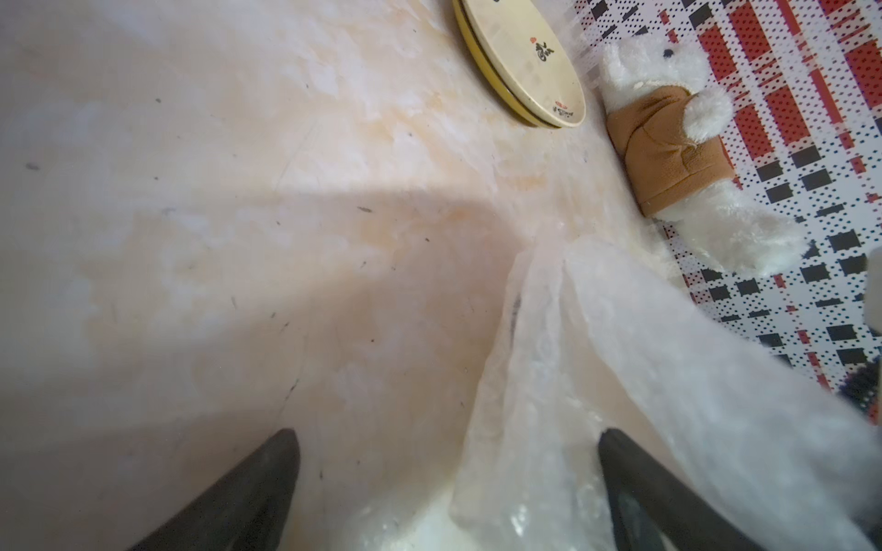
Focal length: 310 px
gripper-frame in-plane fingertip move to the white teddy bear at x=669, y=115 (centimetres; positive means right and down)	(24.8, -7.8)
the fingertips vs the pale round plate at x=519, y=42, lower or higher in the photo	lower
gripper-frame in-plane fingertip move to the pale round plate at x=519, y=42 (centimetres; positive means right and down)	(6.3, -13.2)
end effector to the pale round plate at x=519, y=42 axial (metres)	0.251
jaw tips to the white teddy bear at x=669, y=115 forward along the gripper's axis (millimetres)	315
